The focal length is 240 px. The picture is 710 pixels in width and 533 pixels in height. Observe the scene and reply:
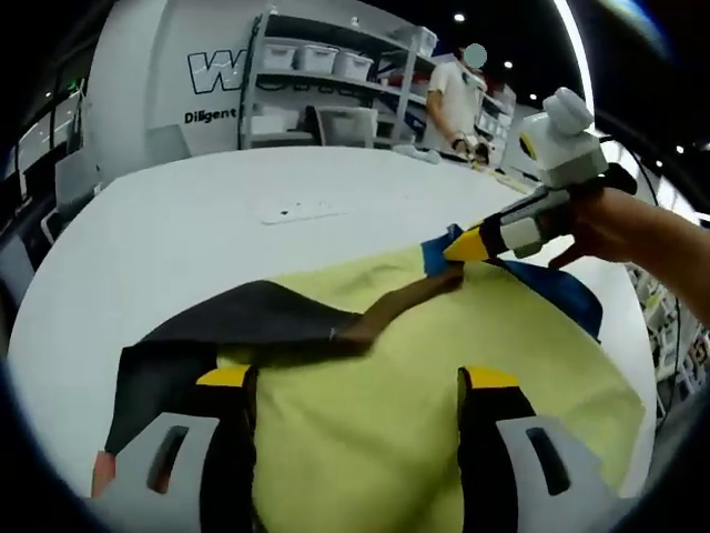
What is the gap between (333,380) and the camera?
0.405ft

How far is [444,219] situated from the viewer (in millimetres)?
368

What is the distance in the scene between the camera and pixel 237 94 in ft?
5.181

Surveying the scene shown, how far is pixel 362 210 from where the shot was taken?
13.27 inches

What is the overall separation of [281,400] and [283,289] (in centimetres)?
7.5

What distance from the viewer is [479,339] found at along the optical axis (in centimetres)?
16.2

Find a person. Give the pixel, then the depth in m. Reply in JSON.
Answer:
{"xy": [457, 100], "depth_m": 1.080}

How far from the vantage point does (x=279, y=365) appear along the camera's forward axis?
0.409ft

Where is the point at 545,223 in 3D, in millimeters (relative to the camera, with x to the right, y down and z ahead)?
(158, -36, 154)

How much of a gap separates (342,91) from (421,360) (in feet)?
9.443

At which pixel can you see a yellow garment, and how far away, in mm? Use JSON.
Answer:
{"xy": [388, 433], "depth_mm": 99}

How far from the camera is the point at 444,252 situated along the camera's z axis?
241 mm

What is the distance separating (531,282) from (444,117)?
4.331 ft

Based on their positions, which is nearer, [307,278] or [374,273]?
[307,278]

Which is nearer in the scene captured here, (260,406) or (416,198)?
(260,406)

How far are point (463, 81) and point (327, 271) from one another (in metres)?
1.552

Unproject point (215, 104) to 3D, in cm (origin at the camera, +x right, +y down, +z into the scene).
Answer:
(-135.4, -151.2, 151.0)

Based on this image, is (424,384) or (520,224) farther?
(520,224)

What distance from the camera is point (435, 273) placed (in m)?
0.221
